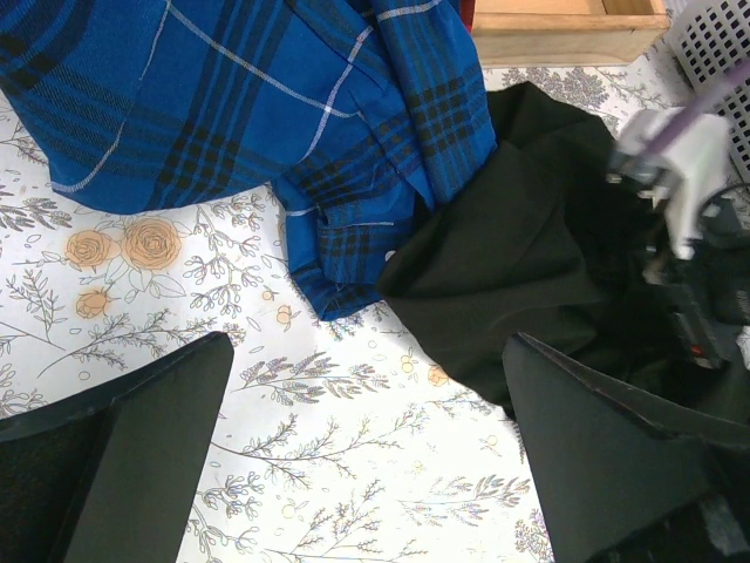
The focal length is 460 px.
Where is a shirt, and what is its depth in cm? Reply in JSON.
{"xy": [159, 104], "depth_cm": 21.3}
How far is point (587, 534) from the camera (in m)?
0.096
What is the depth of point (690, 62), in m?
0.489
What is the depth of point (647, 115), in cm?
24.8
